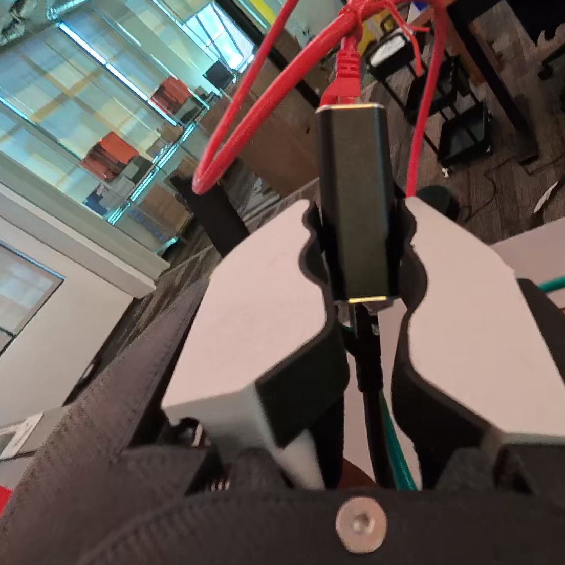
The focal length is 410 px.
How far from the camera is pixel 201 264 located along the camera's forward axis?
4.443 m

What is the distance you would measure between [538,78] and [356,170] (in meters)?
2.428

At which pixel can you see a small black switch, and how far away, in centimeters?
(354,199), 11.2 centimeters

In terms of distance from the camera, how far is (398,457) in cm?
12.3

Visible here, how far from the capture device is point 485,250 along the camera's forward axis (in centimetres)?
9.3

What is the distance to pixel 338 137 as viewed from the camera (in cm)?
11.0

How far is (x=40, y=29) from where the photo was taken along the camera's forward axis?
206.22 inches

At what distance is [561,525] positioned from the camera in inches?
1.83

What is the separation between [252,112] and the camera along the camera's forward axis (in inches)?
5.92

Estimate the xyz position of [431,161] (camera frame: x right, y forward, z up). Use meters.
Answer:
(0.883, 2.198, 0.717)

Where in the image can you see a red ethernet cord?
(288, 87)

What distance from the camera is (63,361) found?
15.868 feet

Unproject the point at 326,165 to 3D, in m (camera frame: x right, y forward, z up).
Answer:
(0.014, 0.112, 0.034)
